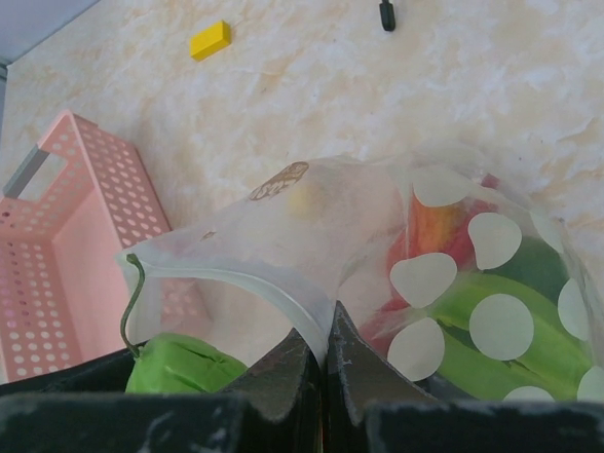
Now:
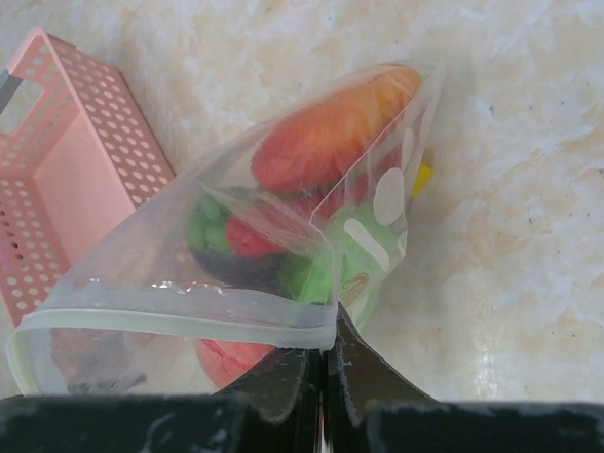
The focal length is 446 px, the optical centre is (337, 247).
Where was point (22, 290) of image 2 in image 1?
[22, 345]
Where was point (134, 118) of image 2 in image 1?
[141, 186]
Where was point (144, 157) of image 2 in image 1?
[146, 219]
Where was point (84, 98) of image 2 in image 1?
[97, 166]
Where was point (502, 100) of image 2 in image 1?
[466, 158]
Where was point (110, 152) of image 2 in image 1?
[112, 212]
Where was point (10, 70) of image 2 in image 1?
[40, 145]
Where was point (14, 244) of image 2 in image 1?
[23, 302]
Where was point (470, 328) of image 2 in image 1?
hidden
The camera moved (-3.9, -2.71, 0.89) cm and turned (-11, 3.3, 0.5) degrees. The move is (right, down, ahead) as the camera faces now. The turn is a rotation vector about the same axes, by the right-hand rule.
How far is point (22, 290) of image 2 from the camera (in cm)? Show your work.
Same point in image 1: (22, 345)
Lens distortion: small
Without the rotation = (22, 345) rotated by (11, -3.3, -0.5) degrees = (-9, 263)
Shift in x = -9 - 22 = -31 px
Pixels from centre = -9 - 337 = -346 px
Depth = (focal length * move right - pixels from centre * move ahead) / shift = (446 * (-3.9) - (-346) * 0.89) / (-31) = (-1739.4 - (-307.94)) / (-31) = -1431.46 / (-31) = 46.2 cm
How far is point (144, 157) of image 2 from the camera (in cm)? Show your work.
Same point in image 1: (146, 219)
Lens distortion: small
Without the rotation = (146, 219) rotated by (11, -3.3, -0.5) degrees = (107, 131)
Shift in x = 107 - 144 = -37 px
Pixels from centre = 107 - 337 = -230 px
Depth = (focal length * move right - pixels from centre * move ahead) / shift = (446 * (-3.9) - (-230) * 0.89) / (-37) = (-1739.4 - (-204.7)) / (-37) = -1534.7 / (-37) = 41.5 cm
